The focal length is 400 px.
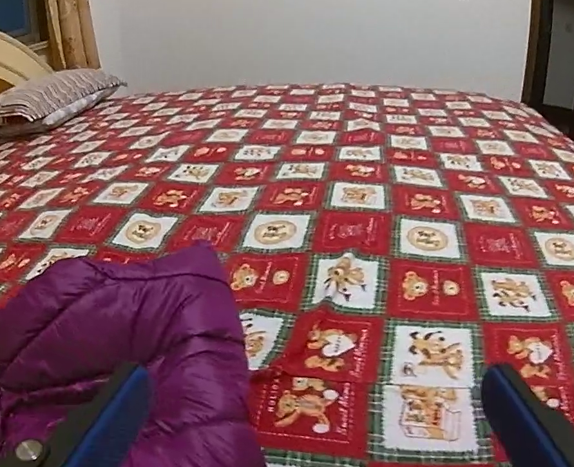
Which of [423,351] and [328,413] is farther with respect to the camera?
[423,351]

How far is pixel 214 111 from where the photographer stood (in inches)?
41.69

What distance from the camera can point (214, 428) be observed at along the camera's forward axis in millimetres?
192

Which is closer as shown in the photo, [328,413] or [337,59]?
[328,413]

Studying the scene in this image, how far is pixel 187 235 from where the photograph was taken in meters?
0.523

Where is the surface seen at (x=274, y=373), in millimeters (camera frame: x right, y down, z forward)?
(-12, 117, 317)

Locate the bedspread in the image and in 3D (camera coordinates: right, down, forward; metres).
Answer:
[390, 213], at (0.141, -0.028, 0.529)

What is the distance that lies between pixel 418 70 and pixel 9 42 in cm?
207.0

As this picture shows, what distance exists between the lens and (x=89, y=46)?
1.638 metres

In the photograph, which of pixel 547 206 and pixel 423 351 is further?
pixel 547 206

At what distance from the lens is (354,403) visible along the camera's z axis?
28.7 cm

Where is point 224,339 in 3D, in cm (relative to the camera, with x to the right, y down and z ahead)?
(-4.1, 6.8, 24.7)

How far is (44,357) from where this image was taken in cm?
20.9

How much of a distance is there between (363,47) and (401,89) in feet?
2.941

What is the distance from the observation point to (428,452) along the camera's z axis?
0.795ft

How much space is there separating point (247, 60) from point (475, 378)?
7.056 feet

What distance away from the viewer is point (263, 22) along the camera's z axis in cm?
197.5

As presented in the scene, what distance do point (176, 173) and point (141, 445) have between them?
0.575 meters
